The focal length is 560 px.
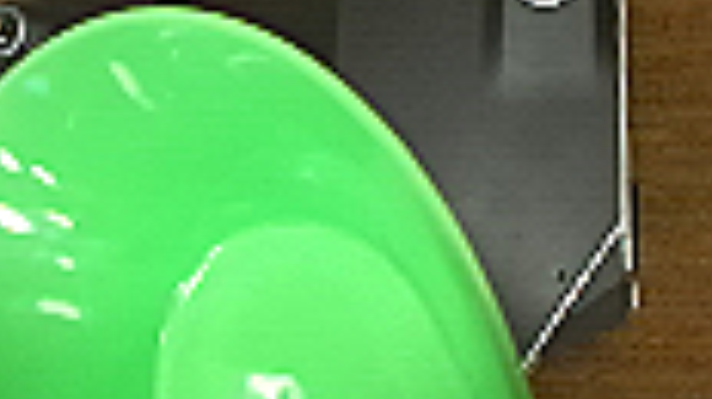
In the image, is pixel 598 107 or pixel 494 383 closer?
pixel 494 383

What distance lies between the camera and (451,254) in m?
0.115

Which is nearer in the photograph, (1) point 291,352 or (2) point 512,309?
(1) point 291,352

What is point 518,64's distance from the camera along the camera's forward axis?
16.58 inches

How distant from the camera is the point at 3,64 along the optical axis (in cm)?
60.1

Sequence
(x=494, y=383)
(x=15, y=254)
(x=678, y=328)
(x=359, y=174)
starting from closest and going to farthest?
(x=494, y=383) < (x=359, y=174) < (x=15, y=254) < (x=678, y=328)

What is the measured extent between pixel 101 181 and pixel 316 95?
0.084 metres

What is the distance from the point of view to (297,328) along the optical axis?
16.8cm

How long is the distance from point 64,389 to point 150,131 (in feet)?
0.283

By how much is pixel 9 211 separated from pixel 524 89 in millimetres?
345

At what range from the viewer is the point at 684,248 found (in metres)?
0.565

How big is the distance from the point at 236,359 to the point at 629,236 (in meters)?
0.301

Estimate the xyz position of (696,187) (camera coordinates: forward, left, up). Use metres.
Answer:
(0.561, -0.360, 0.013)

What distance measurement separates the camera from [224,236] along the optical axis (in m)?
0.183

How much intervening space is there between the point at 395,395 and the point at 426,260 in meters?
0.047

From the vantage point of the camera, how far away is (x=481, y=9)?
17.26 inches

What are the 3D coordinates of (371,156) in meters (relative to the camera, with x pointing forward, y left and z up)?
(0.132, -0.004, 0.010)

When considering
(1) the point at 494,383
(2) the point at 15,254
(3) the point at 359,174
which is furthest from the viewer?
(2) the point at 15,254

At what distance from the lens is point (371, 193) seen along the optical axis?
0.469 ft

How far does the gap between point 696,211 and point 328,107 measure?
570 mm

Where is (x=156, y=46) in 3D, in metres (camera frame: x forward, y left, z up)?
(0.153, 0.053, 0.041)

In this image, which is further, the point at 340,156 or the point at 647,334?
the point at 647,334

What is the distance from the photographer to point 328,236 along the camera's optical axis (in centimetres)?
16.9
